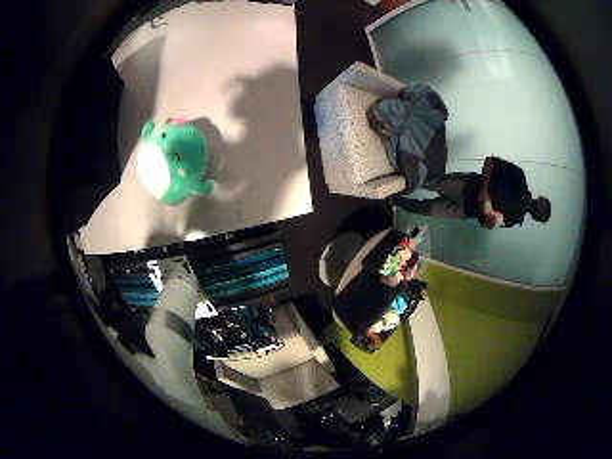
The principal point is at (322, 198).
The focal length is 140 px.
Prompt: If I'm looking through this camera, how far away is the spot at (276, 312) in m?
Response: 0.935 m

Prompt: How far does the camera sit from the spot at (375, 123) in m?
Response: 0.816 m

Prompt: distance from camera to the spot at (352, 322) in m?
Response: 0.586 m

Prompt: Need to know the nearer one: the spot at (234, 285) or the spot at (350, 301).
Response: the spot at (234, 285)

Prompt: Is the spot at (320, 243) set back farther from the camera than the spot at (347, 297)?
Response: yes

